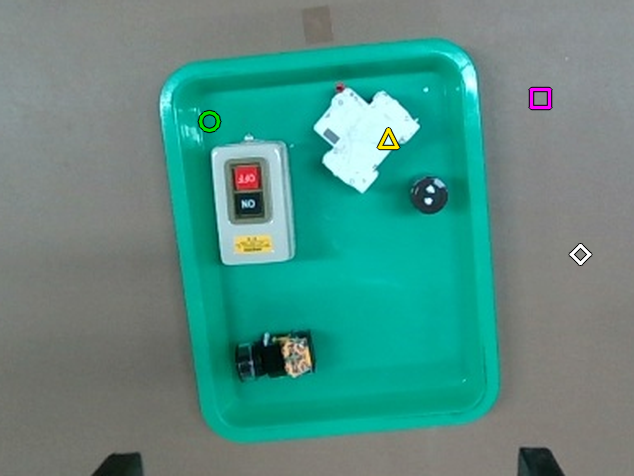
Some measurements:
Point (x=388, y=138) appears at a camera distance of 20 inches.
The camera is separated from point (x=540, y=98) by 21 inches.
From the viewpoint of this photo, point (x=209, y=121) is 22 inches away.
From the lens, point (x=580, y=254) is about 22 inches away.
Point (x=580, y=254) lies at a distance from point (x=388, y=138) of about 8 inches.
